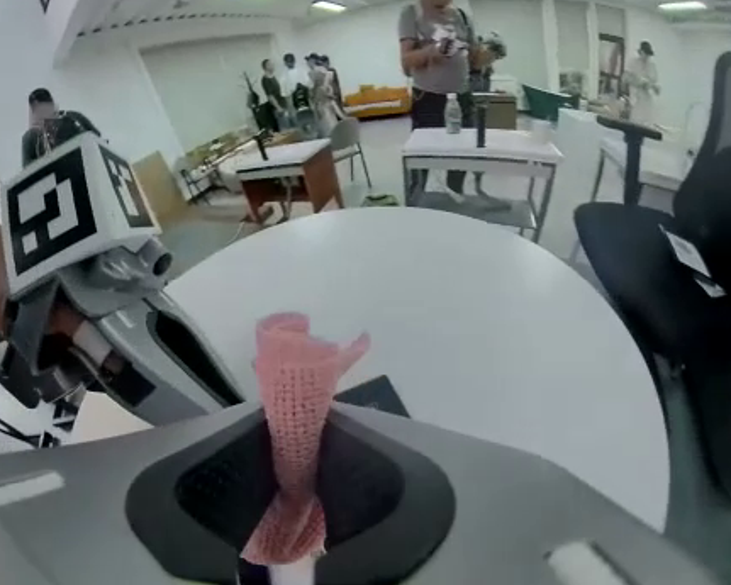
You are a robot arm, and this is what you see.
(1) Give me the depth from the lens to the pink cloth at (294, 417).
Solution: 78mm
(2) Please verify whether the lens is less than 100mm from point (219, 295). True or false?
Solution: false
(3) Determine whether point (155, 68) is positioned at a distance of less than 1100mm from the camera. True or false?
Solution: false
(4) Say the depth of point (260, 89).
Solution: 3676mm
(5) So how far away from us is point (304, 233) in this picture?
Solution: 333mm
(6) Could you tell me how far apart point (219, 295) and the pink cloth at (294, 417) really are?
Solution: 232mm
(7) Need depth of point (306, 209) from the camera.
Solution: 2282mm
